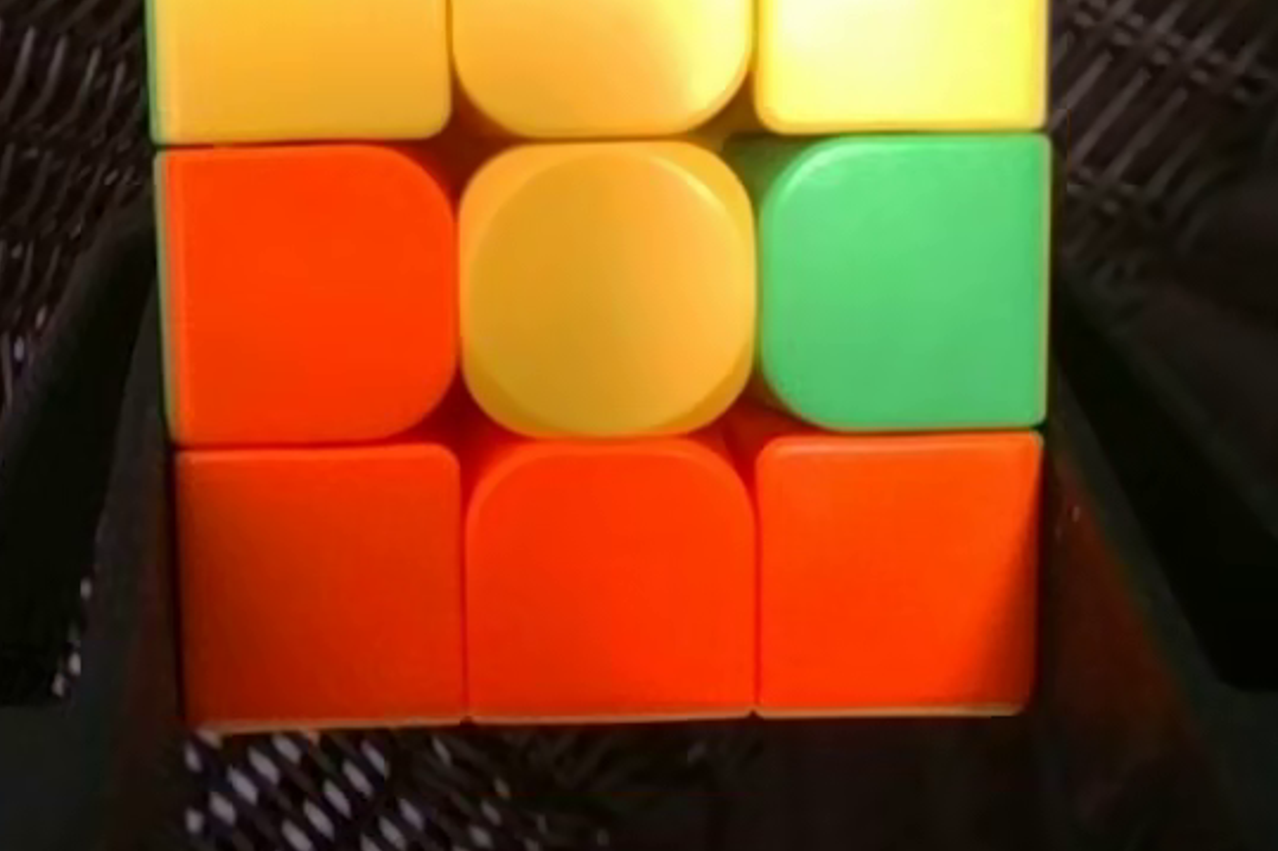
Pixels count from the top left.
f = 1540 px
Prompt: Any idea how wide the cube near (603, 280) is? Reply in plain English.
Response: To grasp the cube near (603, 280), the gripper must open about 21 millimetres.

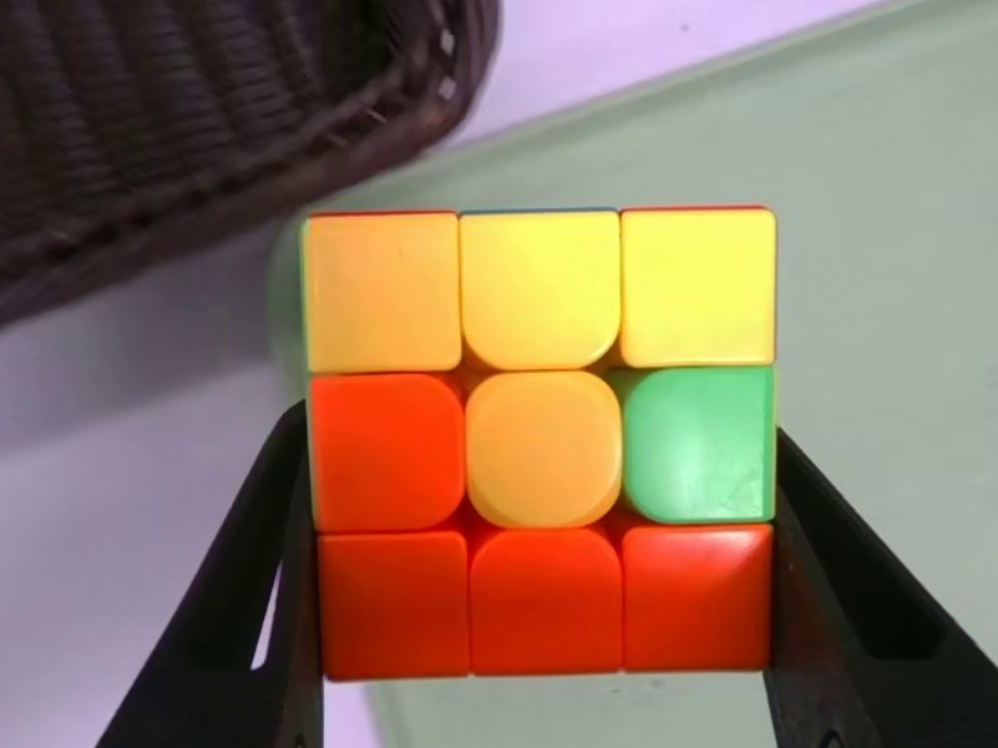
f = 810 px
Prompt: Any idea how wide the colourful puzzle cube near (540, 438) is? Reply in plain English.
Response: To grasp the colourful puzzle cube near (540, 438), the gripper must open about 62 millimetres.

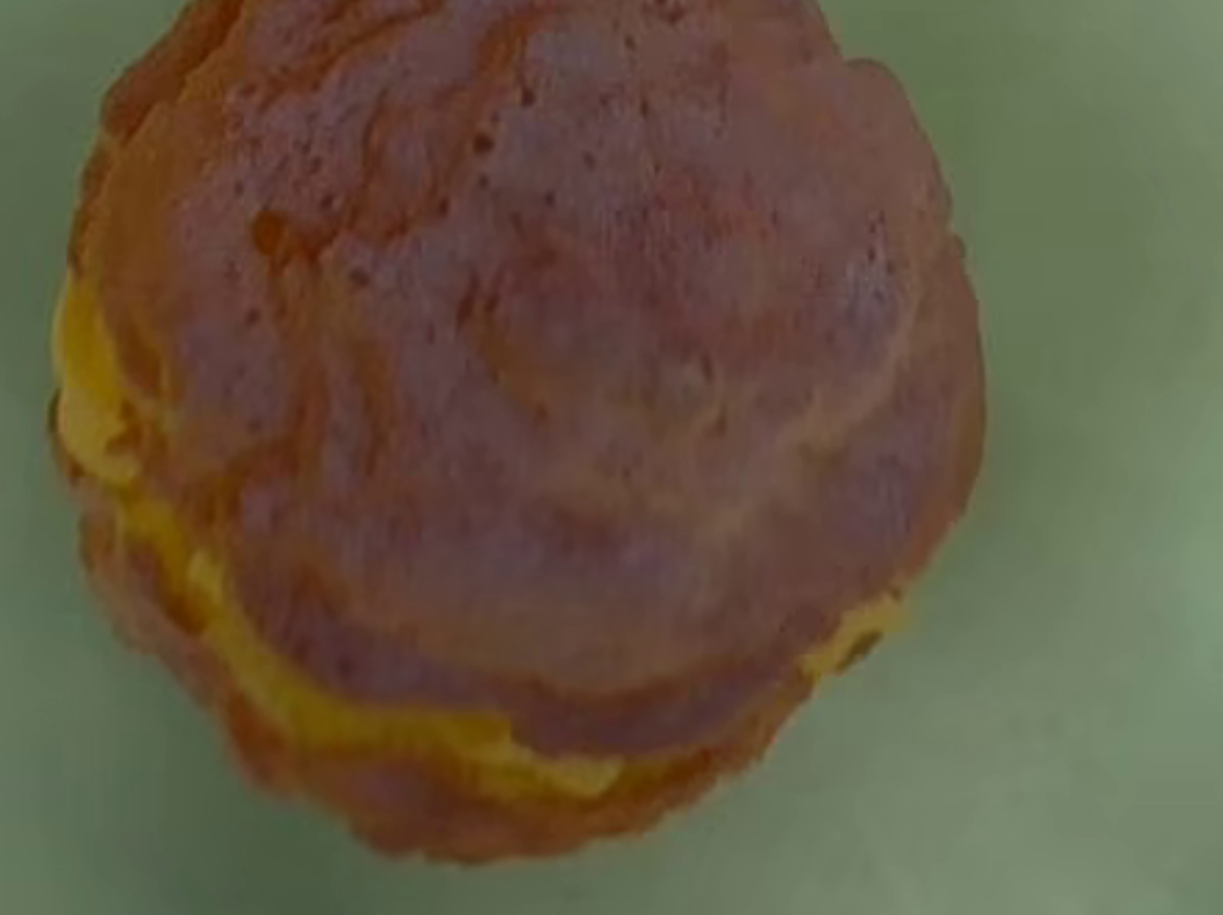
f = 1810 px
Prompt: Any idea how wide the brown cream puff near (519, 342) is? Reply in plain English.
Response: To grasp the brown cream puff near (519, 342), the gripper must open about 67 millimetres.

